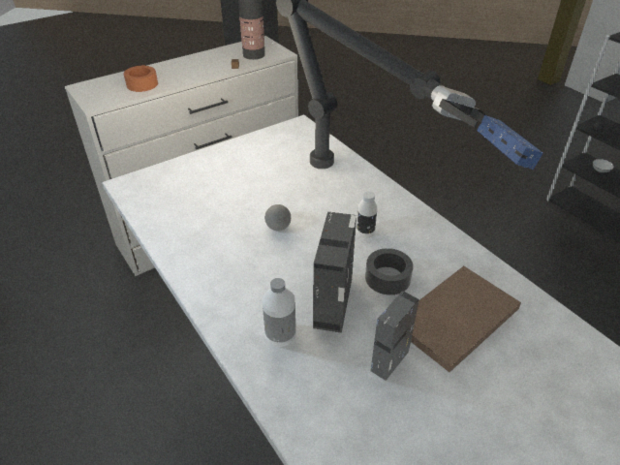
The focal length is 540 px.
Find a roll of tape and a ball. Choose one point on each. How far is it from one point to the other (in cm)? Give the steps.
Roll of tape: pixel (391, 262), depth ≈ 131.9 cm
Ball: pixel (277, 217), depth ≈ 138.7 cm
Difference across the image ≈ 30.7 cm
Depth difference = 138.7 − 131.9 = 6.8 cm
Straight-line distance = √(difference across the image² + depth difference²) = √(30.7² + 6.8²) = 31.4 cm
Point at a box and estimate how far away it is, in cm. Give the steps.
Position in the image: (510, 142)
Edge pixels: (501, 151), (515, 133)
Apparent size = √((515 − 501)² + (151 − 133)²) = 23 px
True size ≈ 4.8 cm
Depth = focal length × true size ÷ apparent size = 540 × 4.8 ÷ 23 = 112.7 cm
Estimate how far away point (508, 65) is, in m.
3.87
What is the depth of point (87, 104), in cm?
182.6
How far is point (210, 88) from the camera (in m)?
1.98
